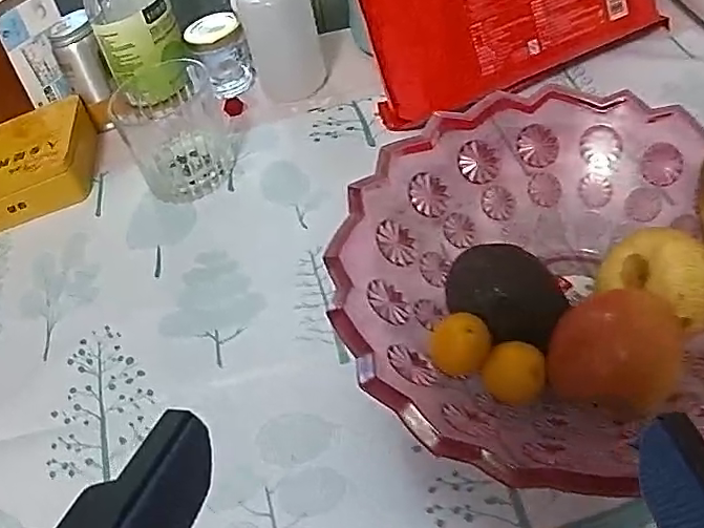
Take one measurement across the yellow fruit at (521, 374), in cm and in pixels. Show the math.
Real size ≈ 3.2 cm
Opposite edges: (481, 374), (545, 374)
Size in pixels = 545 − 481 = 64 px
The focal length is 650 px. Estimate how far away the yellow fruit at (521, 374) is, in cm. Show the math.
Distance from the camera = focal length × real size / size in pixels = 650 × 3.2 / 64 = 32.5 cm
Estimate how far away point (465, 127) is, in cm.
41.6
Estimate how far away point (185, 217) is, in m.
0.476
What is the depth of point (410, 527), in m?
0.313
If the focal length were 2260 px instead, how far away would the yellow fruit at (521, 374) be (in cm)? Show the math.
Distance from the camera = focal length × real size / size in pixels = 2260 × 3.2 / 64 = 113.0 cm
